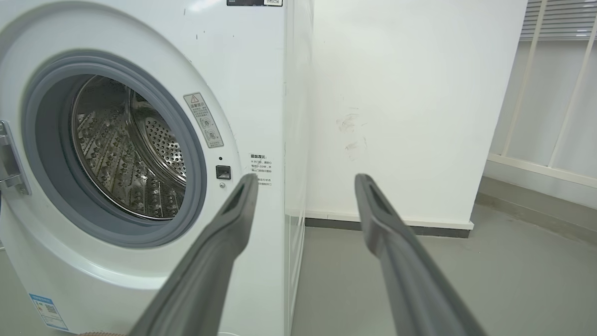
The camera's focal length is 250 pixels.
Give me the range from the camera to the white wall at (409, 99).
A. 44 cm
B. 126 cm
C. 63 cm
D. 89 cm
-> D
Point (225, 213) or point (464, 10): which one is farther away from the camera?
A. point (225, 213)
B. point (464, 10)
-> B
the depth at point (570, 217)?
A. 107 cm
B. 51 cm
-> A
